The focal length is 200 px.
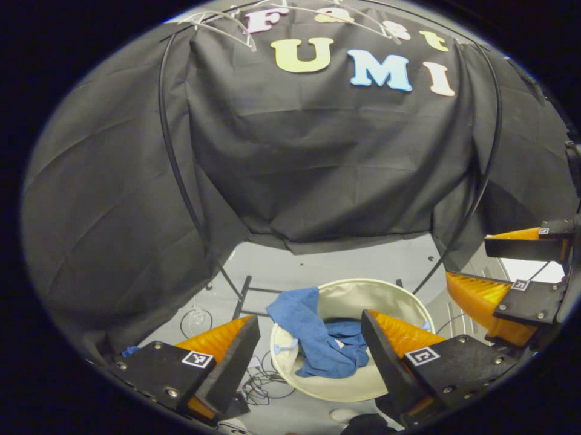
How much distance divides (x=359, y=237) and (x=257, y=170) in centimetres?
74.7

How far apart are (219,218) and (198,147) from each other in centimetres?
50.1

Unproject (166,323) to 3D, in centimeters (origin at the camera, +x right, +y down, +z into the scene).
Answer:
(-80.8, 75.0, 85.8)

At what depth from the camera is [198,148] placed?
3.133 ft

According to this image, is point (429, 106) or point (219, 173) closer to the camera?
point (429, 106)

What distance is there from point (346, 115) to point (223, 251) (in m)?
1.12

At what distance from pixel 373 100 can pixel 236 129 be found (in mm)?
690

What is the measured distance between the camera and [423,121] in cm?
66.9

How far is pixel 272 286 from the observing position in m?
0.99

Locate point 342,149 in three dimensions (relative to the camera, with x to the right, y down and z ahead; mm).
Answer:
(245, -371, 848)

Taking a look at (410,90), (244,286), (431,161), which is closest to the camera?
(410,90)

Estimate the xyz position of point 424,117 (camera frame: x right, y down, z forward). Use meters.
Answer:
(0.639, -0.566, 0.653)

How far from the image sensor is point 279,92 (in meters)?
0.74

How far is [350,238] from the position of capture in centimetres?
112.8

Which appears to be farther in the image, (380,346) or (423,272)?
(423,272)

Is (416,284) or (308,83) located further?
(416,284)

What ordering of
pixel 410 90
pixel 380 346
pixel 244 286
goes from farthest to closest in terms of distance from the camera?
pixel 244 286
pixel 410 90
pixel 380 346

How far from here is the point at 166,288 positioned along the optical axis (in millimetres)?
859

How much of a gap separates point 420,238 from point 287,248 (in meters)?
0.88

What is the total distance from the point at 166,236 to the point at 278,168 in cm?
69.8

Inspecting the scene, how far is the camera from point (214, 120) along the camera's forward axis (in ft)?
2.80

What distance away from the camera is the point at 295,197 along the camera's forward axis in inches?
40.66

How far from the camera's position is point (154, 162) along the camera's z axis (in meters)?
0.76
